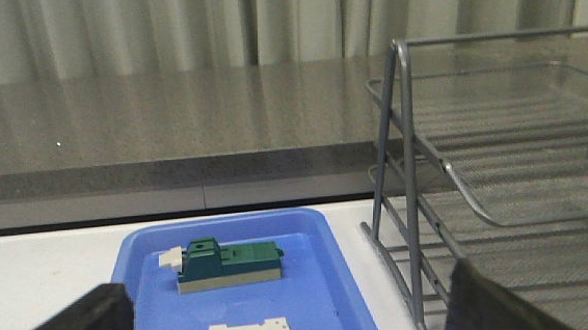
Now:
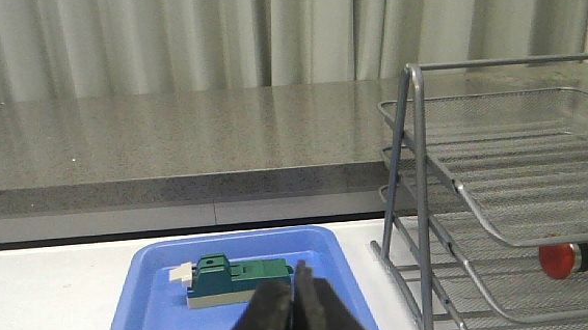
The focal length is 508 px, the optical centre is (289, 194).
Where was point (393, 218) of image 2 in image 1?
[382, 198]
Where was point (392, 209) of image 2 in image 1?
[381, 189]
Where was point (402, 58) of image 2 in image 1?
[389, 35]
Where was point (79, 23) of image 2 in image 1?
[60, 3]
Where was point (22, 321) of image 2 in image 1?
[11, 309]
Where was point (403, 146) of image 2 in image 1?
[391, 125]
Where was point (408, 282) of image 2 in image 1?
[398, 263]
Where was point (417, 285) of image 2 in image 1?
[406, 266]
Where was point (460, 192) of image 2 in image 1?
[448, 171]
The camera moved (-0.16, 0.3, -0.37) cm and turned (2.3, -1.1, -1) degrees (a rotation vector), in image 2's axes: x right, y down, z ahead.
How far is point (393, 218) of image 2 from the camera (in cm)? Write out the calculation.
Same point in image 1: (382, 198)
Lens distortion: small
Without the rotation = (382, 198) rotated by (-2.3, 1.1, 1) degrees = (392, 220)
Parallax in y = 220 - 218 = 2 px, too small to triangulate
Depth by eye ≈ 62.3 cm
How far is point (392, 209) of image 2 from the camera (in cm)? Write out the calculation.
Same point in image 1: (381, 189)
Lens distortion: small
Without the rotation = (381, 189) rotated by (-2.3, 1.1, 1) degrees = (391, 211)
Parallax in y = 211 - 209 = 2 px, too small to triangulate
Depth by eye ≈ 61.3 cm
